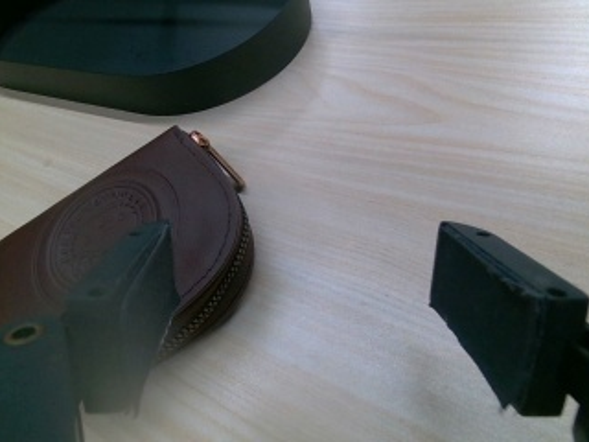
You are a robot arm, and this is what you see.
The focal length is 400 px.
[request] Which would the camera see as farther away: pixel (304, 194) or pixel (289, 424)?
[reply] Pixel (304, 194)
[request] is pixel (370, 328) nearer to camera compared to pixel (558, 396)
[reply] No
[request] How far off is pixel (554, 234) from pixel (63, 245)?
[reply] Approx. 18.7 centimetres
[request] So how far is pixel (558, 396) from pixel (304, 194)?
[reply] Approx. 12.6 centimetres
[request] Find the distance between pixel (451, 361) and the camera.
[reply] Approx. 13.5 centimetres
